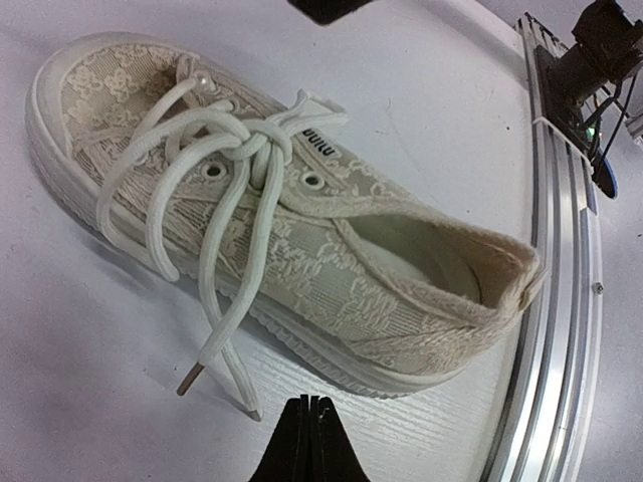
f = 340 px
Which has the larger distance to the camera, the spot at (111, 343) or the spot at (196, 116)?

The spot at (111, 343).

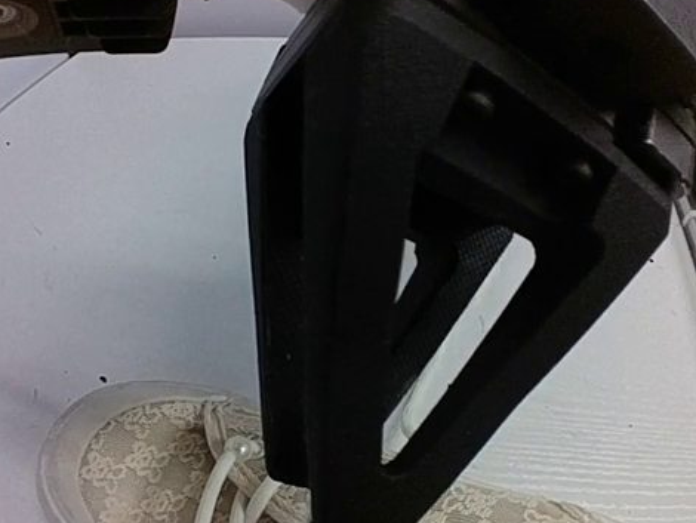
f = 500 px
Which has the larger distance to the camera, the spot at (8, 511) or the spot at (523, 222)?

The spot at (8, 511).

